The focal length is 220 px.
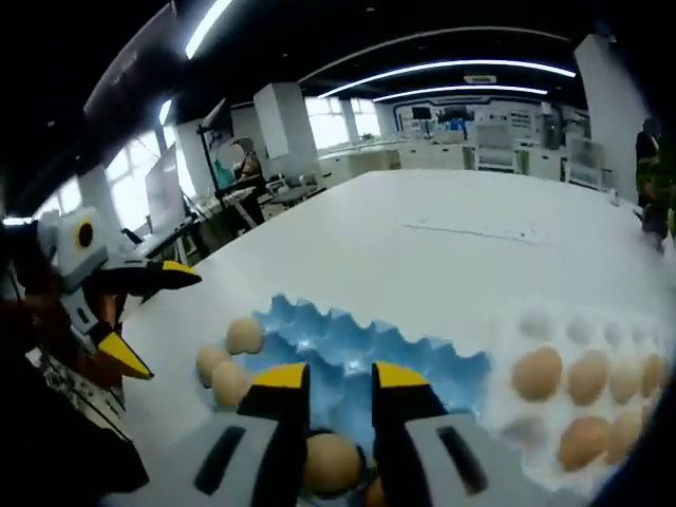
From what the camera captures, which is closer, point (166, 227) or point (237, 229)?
point (166, 227)

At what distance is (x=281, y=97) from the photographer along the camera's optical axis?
327.3 centimetres

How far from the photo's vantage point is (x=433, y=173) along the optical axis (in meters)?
0.797

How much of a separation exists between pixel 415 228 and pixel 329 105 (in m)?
6.210

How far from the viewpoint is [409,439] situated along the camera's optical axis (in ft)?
0.156

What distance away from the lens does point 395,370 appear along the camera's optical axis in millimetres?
99

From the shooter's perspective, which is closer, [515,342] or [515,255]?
[515,342]

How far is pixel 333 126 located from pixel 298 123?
71.75 inches

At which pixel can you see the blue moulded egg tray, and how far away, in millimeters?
(349, 343), 192 millimeters

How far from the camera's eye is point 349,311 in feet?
0.846

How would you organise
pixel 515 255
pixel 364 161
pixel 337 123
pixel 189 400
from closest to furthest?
pixel 189 400 < pixel 515 255 < pixel 364 161 < pixel 337 123

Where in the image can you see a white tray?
(564,413)

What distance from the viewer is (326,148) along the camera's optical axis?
5.098 m

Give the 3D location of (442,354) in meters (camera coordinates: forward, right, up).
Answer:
(0.149, 0.078, -0.073)

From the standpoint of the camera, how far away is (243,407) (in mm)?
60

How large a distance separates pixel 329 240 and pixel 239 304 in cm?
21.7

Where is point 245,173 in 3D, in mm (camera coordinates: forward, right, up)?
(2403, -1178, 1079)

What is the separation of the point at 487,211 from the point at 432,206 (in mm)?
136

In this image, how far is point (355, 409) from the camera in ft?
0.435
